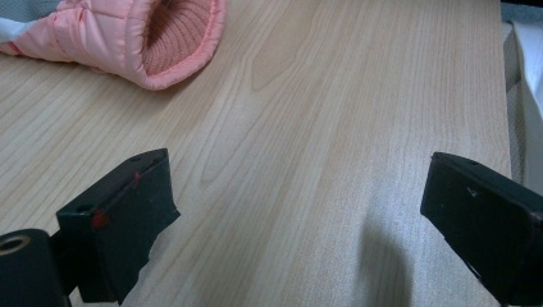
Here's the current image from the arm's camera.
Comparing how far pixel 272,214 and pixel 240,24 are from the camera, the farther is pixel 240,24.
Comparing how far pixel 169,30 and pixel 78,202 are from the camera, the farther is pixel 169,30.
Comparing how far pixel 242,76 and pixel 26,216 are from the camera, the farther is pixel 242,76.
Measured from the camera, pixel 340,184 is 4.8 in away.
